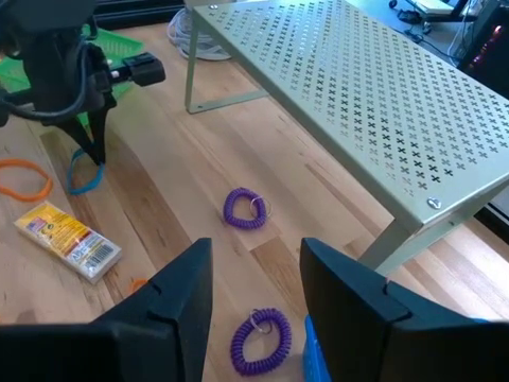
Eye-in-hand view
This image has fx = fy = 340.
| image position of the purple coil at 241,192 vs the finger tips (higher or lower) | higher |
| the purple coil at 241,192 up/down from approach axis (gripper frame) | 8.1 centimeters down |
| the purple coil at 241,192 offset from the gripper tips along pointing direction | 26.2 centimeters |
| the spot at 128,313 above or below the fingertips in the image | below |
